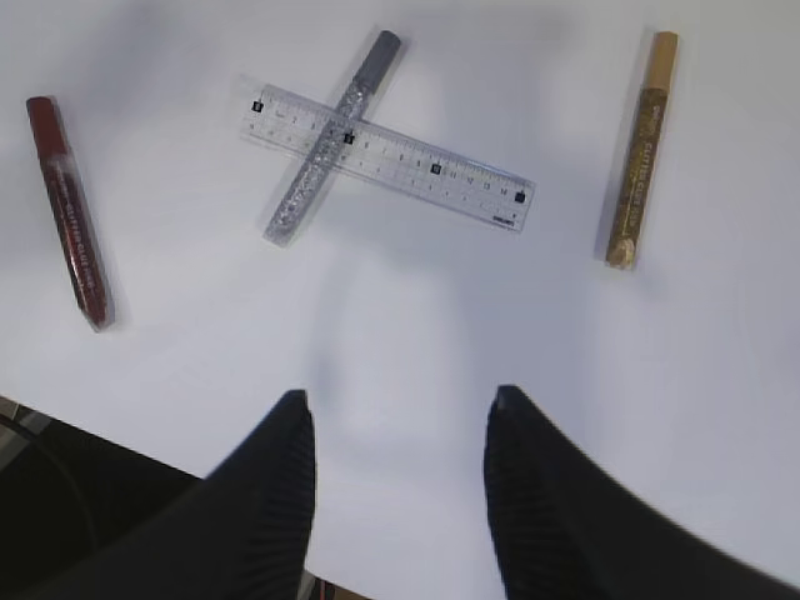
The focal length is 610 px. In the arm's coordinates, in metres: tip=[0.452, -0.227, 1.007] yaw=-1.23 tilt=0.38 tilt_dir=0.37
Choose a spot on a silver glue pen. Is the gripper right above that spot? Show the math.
Silver glue pen: at (331, 136)
Going straight down, the gripper lands at: (393, 302)
Offset right in the image ≈ -0.033 m
Offset up in the image ≈ 0.092 m
Image right, in the arm's axes = (cos(yaw), sin(yaw)) = (cos(-1.23), sin(-1.23)) = (0.334, -0.942)
Image up, in the arm's axes = (-sin(yaw), cos(yaw)) = (0.942, 0.334)
Move = offset right × image right + offset up × image up = -0.033 × (0.334, -0.942) + 0.092 × (0.942, 0.334) = (0.076, 0.062) m
New position = tip + move = (0.452, -0.227) + (0.076, 0.062) = (0.528, -0.165) m
Length of the move = √(0.076² + 0.062²) = 0.098 m
Lined up (within 0.02 m)? 0.098 ≥ 0.02, so no
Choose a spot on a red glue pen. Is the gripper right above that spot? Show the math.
Red glue pen: at (70, 211)
Going straight down, the gripper lands at: (393, 302)
Offset right in the image ≈ -0.173 m
Offset up in the image ≈ 0.051 m
Image right, in the arm's axes = (cos(yaw), sin(yaw)) = (cos(-1.23), sin(-1.23)) = (0.334, -0.942)
Image up, in the arm's axes = (-sin(yaw), cos(yaw)) = (0.942, 0.334)
Move = offset right × image right + offset up × image up = -0.173 × (0.334, -0.942) + 0.051 × (0.942, 0.334) = (-0.010, 0.180) m
New position = tip + move = (0.452, -0.227) + (-0.010, 0.180) = (0.442, -0.047) m
Length of the move = √((-0.010)² + 0.180²) = 0.180 m
Lined up (within 0.02 m)? 0.180 ≥ 0.02, so no
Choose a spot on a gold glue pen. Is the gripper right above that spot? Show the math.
Gold glue pen: at (641, 148)
Going straight down, the gripper lands at: (393, 302)
Offset right in the image ≈ 0.135 m
Offset up in the image ≈ 0.084 m
Image right, in the arm's axes = (cos(yaw), sin(yaw)) = (cos(-1.23), sin(-1.23)) = (0.334, -0.942)
Image up, in the arm's axes = (-sin(yaw), cos(yaw)) = (0.942, 0.334)
Move = offset right × image right + offset up × image up = 0.135 × (0.334, -0.942) + 0.084 × (0.942, 0.334) = (0.124, -0.099) m
New position = tip + move = (0.452, -0.227) + (0.124, -0.099) = (0.576, -0.326) m
Length of the move = √(0.124² + (-0.099)²) = 0.159 m
Lined up (within 0.02 m)? 0.159 ≥ 0.02, so no
